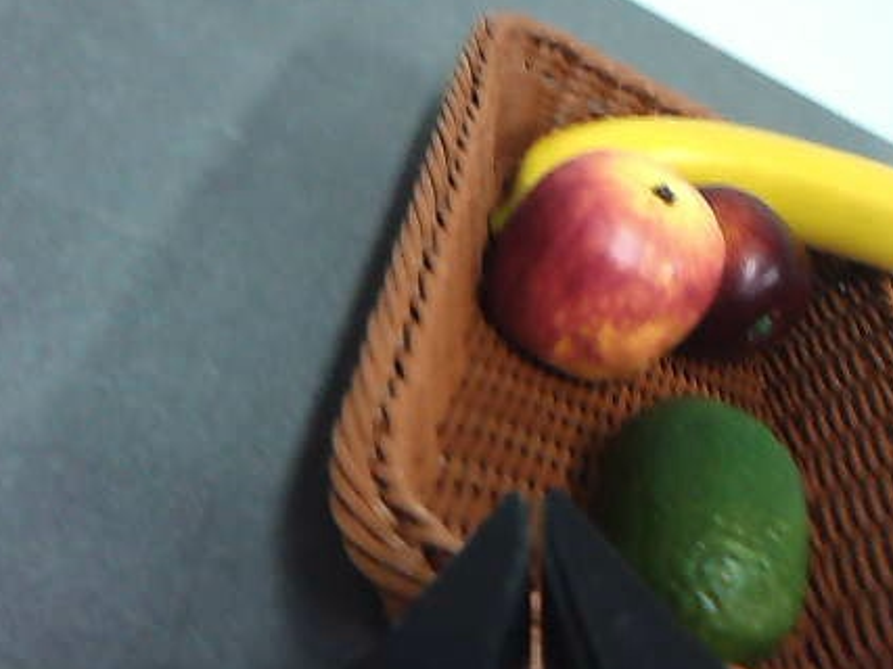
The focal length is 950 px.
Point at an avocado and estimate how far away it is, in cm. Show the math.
Position in the image: (705, 525)
Endpoints: (632, 420), (801, 611)
Size in the image = √((801 − 632)² + (611 − 420)²) = 255 px
Actual size ≈ 6.6 cm
Depth = focal length × actual size / size in the image = 950 × 6.6 / 255 = 24.6 cm
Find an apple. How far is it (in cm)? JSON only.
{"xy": [605, 264], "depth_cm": 28.1}
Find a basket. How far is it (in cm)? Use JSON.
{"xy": [400, 419], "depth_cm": 19.2}
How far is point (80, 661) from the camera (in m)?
0.192
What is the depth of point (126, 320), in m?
0.260
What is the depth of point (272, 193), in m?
0.330
